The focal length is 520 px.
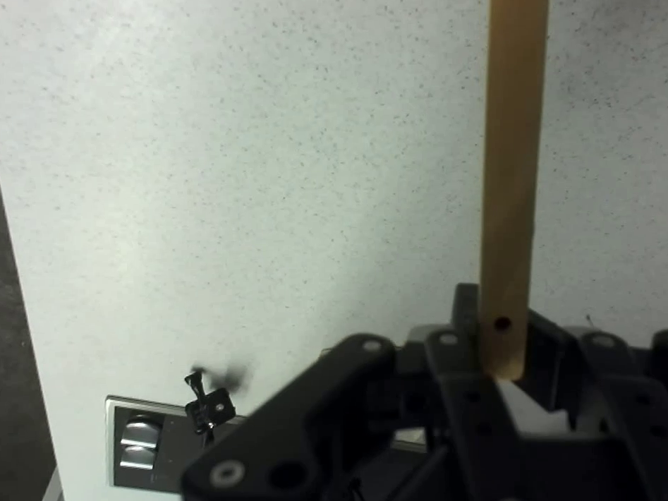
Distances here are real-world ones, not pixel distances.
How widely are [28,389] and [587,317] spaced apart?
9.335ft

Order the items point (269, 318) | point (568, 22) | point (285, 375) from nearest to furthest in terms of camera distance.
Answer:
point (568, 22) < point (269, 318) < point (285, 375)

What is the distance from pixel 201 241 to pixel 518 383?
334 millimetres

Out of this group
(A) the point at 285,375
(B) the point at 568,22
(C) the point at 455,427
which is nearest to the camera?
(C) the point at 455,427

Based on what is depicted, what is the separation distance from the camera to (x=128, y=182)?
382mm

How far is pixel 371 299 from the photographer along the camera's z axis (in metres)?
0.468

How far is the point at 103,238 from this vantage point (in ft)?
1.399

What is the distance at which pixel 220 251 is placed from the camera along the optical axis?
431mm

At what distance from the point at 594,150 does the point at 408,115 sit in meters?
0.129

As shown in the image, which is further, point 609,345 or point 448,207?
point 448,207

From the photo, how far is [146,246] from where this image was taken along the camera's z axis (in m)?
0.432

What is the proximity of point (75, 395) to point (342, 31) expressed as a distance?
0.543 m

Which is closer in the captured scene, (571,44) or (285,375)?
(571,44)

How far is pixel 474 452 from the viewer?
3.16 inches

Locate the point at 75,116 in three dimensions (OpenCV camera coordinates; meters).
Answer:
(-0.163, -0.085, 0.344)

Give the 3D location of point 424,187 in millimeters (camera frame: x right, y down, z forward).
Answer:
(66, -46, 368)

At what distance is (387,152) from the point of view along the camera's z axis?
348 millimetres

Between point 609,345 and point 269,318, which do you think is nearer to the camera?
point 609,345

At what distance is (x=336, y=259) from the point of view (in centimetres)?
43.0

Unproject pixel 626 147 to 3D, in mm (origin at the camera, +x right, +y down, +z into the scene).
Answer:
(195, -69, 330)

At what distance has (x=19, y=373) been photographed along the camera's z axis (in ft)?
8.350

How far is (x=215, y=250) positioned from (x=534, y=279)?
0.270 m

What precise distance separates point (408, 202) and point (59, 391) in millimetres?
485
